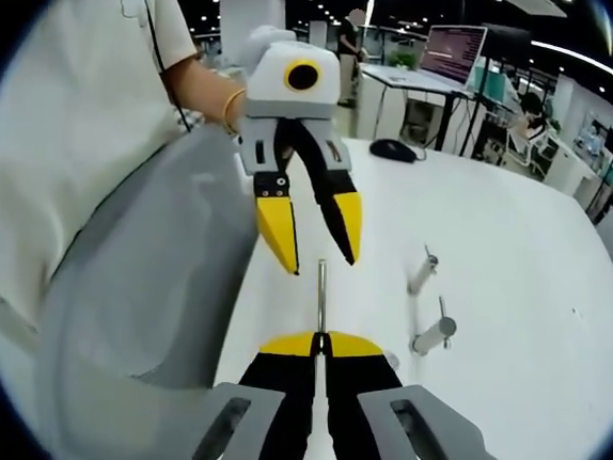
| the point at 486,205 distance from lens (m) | 0.361 |
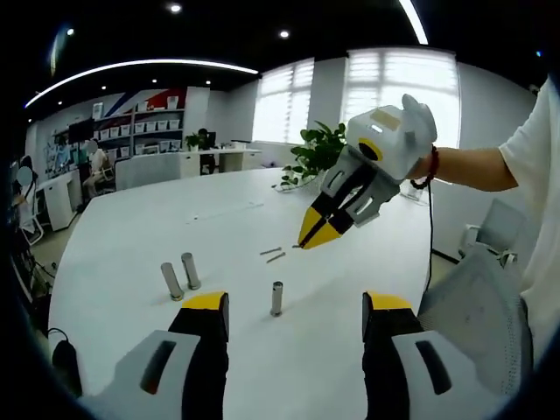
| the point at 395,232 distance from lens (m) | 0.565 |
